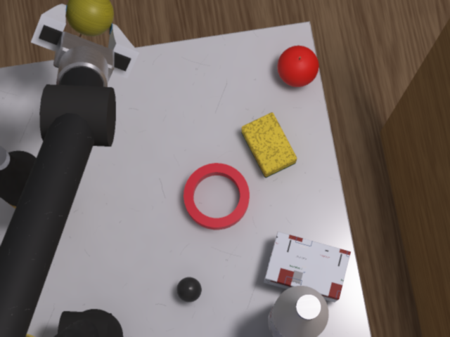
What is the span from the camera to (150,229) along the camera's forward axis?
4.527 feet

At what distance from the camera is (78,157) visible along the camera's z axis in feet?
2.808

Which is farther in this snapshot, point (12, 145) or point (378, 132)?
point (378, 132)

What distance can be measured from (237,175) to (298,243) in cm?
15.5

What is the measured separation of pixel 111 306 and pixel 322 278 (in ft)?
1.111

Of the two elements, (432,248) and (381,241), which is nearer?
(432,248)

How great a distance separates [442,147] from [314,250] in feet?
1.879

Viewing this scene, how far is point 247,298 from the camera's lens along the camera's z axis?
53.25 inches

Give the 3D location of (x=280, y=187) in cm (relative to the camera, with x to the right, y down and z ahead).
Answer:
(9.1, 3.1, 139.5)

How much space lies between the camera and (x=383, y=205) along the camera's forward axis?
2283 mm

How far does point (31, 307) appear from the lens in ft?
2.448

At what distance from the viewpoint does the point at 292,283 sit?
129.7cm

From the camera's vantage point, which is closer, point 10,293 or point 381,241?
point 10,293

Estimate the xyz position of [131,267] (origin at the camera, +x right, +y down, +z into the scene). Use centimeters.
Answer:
(-15.0, 15.9, 136.6)

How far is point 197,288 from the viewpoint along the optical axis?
1322mm

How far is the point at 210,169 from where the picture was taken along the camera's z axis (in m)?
1.378

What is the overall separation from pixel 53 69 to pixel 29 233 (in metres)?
0.717

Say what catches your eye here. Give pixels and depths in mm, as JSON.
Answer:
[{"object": "bottle", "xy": [299, 313], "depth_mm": 1049}]
